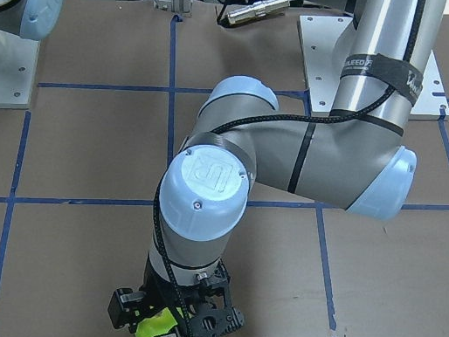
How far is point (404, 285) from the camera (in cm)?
91.4
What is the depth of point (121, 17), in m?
1.171
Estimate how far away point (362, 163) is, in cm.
57.8
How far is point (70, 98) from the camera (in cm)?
107.1
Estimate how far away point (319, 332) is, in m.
0.869
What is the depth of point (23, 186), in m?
0.974
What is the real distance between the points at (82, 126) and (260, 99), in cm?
50.8
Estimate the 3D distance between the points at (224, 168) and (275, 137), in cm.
8.1
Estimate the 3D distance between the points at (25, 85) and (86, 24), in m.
0.191
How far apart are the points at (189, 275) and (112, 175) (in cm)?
42.0
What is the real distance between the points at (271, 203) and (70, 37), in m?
0.516
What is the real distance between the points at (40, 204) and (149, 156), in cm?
19.3
